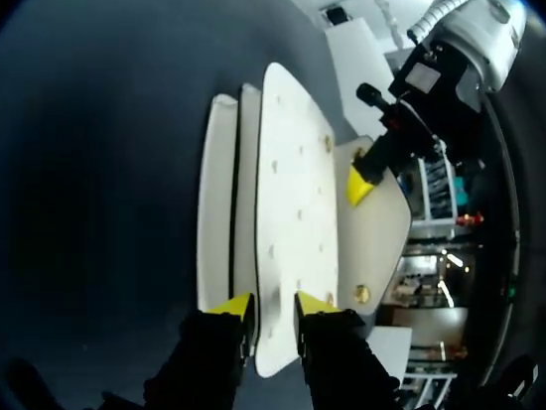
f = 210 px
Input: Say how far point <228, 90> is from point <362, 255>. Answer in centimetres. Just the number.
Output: 20.0
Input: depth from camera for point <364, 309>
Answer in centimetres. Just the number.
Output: 17.6
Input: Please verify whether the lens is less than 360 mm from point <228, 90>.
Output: Yes
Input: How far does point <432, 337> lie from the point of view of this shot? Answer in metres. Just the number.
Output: 2.368
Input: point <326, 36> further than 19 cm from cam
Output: Yes
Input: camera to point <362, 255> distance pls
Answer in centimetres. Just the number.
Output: 19.3
